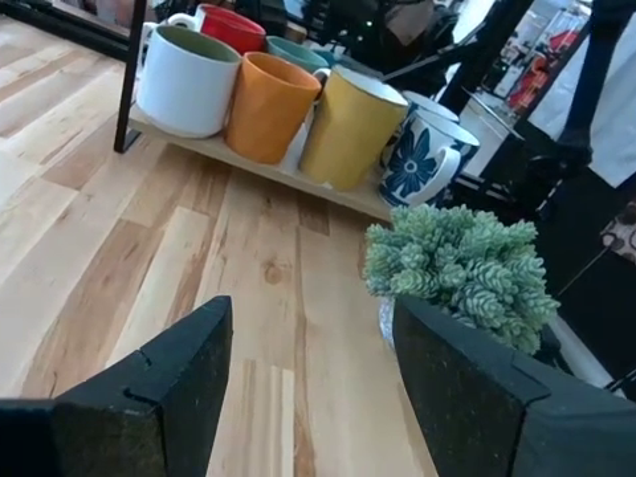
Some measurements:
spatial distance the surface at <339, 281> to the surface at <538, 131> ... 289 cm
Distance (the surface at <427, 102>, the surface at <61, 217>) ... 47 cm
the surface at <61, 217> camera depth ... 35 cm
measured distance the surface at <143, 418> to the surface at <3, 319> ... 28 cm
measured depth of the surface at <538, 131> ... 288 cm
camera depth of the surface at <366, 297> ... 45 cm
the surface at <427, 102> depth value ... 59 cm
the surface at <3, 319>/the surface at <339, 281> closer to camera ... The surface at <3, 319>
